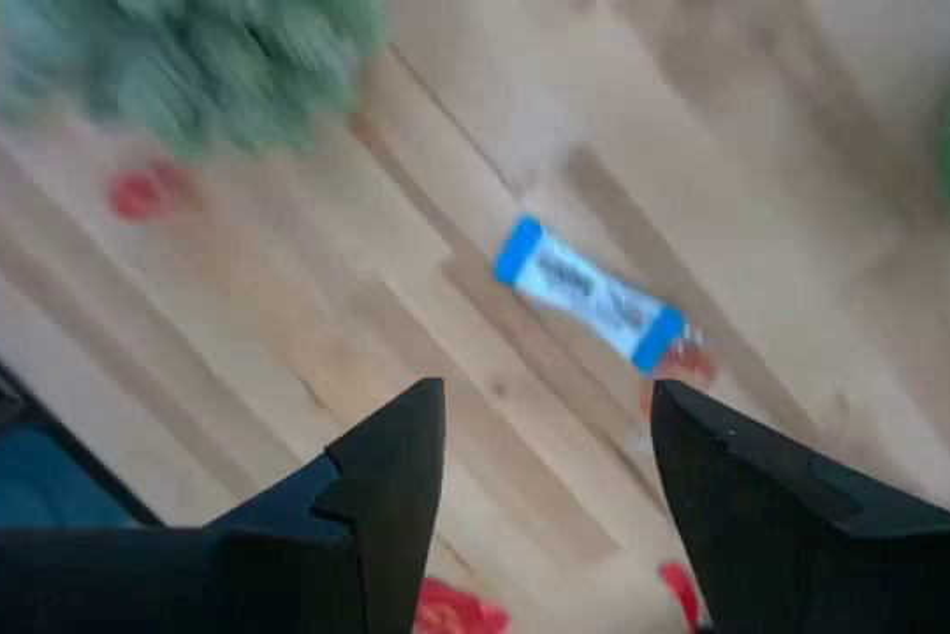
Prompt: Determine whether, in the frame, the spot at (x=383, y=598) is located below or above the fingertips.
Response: below

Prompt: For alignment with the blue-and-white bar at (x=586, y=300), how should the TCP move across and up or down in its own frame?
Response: right: 2.7 centimetres and down: 3.6 centimetres

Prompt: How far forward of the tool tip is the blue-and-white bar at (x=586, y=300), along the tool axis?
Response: 16.7 centimetres

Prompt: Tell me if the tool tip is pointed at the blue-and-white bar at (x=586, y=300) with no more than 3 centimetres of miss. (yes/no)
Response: no

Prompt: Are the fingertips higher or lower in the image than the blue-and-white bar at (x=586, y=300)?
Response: lower

